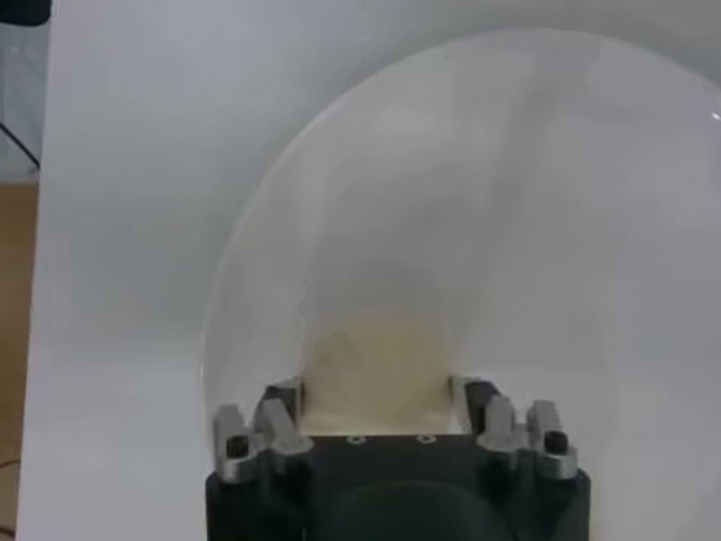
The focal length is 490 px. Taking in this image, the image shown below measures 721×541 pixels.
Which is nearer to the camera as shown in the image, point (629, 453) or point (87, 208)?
point (87, 208)

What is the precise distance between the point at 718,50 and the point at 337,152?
203 millimetres

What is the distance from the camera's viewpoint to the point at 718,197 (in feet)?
0.788

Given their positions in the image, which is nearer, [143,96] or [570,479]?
[570,479]

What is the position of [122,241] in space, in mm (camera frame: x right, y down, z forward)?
(-111, -13, 223)

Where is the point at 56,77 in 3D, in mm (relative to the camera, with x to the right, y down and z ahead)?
(-138, -87, 217)

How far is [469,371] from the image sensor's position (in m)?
0.238

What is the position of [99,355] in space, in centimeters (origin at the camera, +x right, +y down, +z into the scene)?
(-12.3, 4.0, 22.5)

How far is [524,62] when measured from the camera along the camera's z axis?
220 mm

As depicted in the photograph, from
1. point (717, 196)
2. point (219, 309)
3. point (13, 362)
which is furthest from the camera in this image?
point (13, 362)

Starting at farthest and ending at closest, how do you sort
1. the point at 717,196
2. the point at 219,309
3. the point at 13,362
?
the point at 13,362 → the point at 717,196 → the point at 219,309

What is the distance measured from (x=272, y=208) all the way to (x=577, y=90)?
0.499ft

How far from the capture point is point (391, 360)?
233 mm

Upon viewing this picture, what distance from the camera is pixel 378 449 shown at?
0.500 feet

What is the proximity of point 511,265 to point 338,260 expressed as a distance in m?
0.085

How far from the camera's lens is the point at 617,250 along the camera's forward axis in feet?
0.791

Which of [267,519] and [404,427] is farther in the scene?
[404,427]

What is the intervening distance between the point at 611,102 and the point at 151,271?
9.09 inches

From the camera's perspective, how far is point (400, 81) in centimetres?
21.7

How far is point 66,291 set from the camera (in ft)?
0.729

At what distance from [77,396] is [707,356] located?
31.5cm

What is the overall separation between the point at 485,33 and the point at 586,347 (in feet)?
0.534

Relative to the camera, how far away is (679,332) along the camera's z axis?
24.7cm
